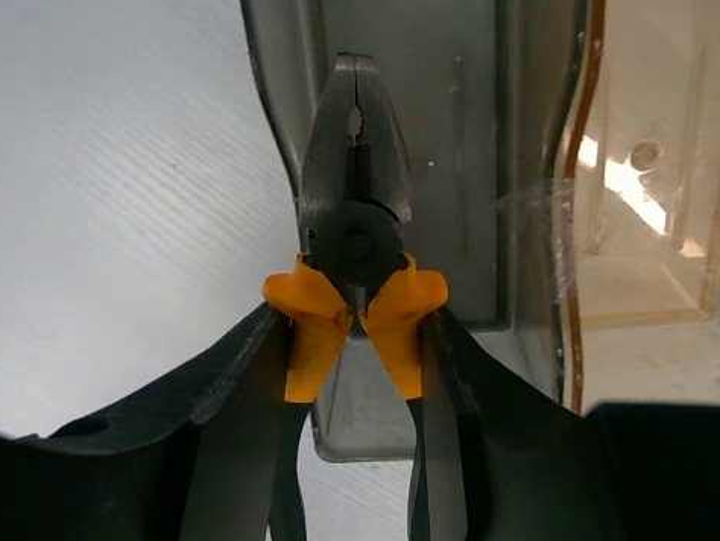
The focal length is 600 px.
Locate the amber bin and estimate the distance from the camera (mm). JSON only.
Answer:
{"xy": [684, 43], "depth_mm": 189}

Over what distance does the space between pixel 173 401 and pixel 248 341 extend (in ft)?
0.099

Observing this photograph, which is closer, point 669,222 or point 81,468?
point 81,468

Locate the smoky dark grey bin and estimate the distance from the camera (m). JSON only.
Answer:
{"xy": [271, 102], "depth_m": 0.150}

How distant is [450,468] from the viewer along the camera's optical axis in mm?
83

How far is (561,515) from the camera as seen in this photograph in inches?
1.80

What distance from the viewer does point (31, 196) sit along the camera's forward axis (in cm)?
23.1

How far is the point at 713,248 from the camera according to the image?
224 mm

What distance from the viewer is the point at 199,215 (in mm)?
230

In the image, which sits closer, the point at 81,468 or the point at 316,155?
the point at 81,468

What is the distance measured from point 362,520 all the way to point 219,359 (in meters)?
0.228

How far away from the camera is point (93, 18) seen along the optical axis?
19.8cm

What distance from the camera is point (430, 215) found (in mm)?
221

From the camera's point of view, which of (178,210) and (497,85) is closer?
(497,85)

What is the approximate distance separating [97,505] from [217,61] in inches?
7.02

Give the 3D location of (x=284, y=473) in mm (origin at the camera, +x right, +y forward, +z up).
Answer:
(-20, 164, -55)

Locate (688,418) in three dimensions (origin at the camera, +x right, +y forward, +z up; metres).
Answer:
(0.019, 0.034, -0.009)

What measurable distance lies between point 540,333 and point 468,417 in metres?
0.125

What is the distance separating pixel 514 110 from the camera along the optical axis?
0.645ft
